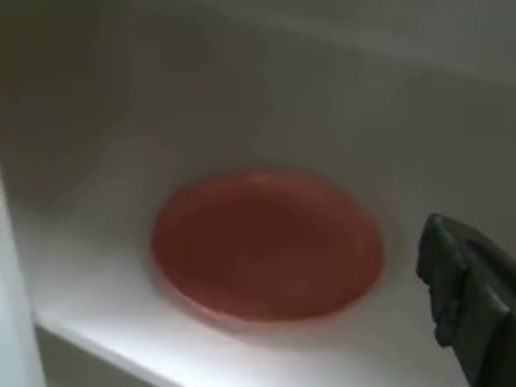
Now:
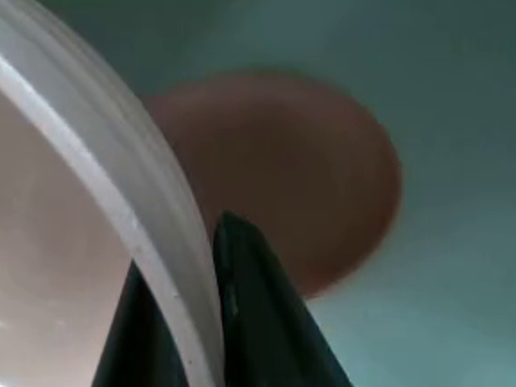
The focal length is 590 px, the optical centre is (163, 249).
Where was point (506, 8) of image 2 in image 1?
[477, 174]
